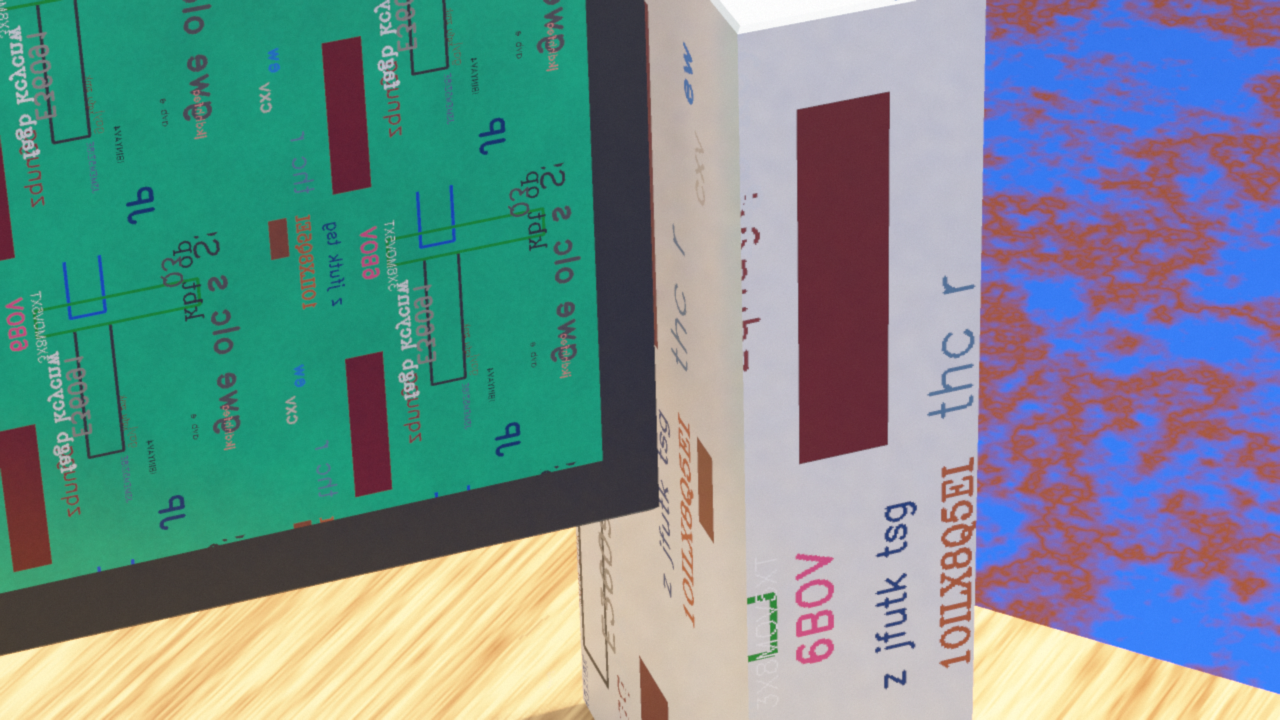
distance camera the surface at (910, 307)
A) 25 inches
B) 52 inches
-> A
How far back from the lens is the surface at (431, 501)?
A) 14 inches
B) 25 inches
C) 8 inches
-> B
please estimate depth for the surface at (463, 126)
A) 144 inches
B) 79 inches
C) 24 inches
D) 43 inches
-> C
